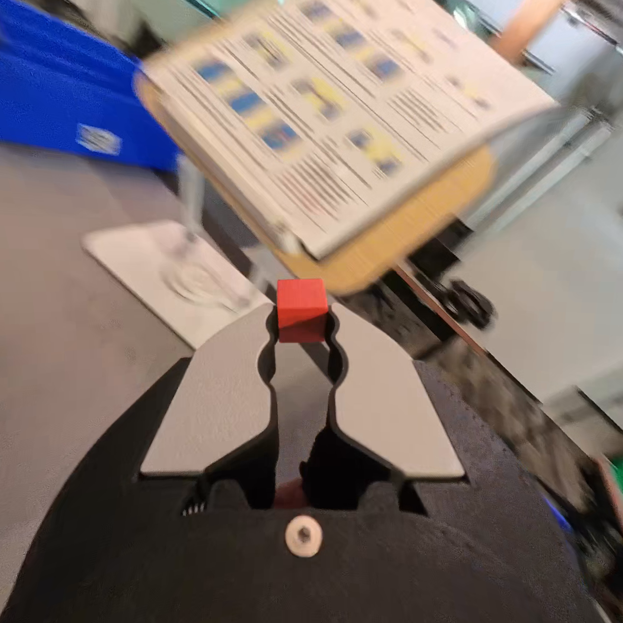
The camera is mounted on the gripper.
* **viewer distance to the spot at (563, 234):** 355.3 centimeters
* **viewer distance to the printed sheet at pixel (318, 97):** 32.2 centimeters
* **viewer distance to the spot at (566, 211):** 350.0 centimeters
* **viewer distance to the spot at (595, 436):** 401.3 centimeters
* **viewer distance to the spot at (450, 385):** 278.3 centimeters
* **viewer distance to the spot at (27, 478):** 19.0 centimeters
